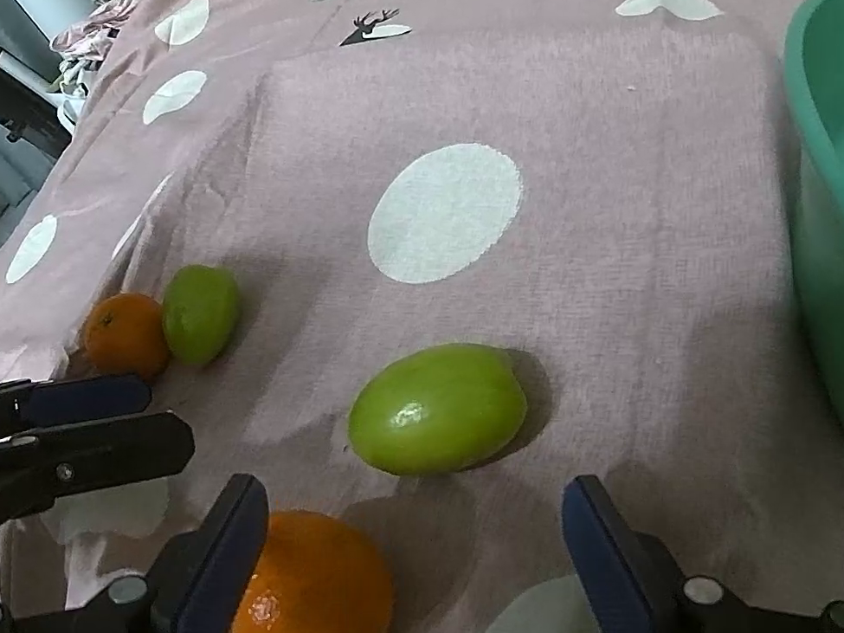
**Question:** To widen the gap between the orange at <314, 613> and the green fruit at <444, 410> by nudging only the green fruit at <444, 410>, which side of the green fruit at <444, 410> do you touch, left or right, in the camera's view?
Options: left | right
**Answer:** left

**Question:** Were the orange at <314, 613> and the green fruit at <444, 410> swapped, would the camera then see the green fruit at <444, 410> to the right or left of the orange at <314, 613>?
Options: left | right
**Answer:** left

